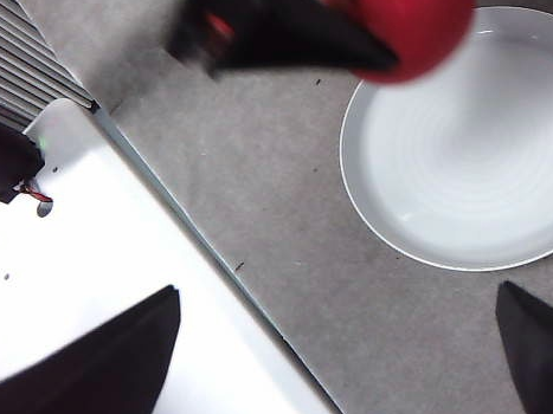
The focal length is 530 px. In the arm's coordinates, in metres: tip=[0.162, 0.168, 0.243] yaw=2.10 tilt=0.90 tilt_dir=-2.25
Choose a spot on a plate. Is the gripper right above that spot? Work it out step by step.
Plate: pixel (480, 165)
Going straight down, the gripper lands at: (495, 381)
Error right in the image ≈ 0.006 m, after correcting for the viewing angle (in raw pixels, the point is left of the landing spot)
Error up in the image ≈ 0.132 m
Image right, in the arm's axes = (cos(yaw), sin(yaw)) = (cos(2.10), sin(2.10)) = (-0.505, 0.863)
Image up, in the arm's axes = (-sin(yaw), cos(yaw)) = (-0.863, -0.505)
Move = error right * image right + error up * image up = 0.006 * (-0.505, 0.863) + 0.132 * (-0.863, -0.505) = (-0.117, -0.061) m
Goal = tip + move = (0.162, 0.168) + (-0.117, -0.061) = (0.045, 0.107) m
Length of the move = sqrt((-0.117)^2 + (-0.061)^2) = 0.132 m
Lined up (within 0.02 m)? 0.132 >= 0.02, so no
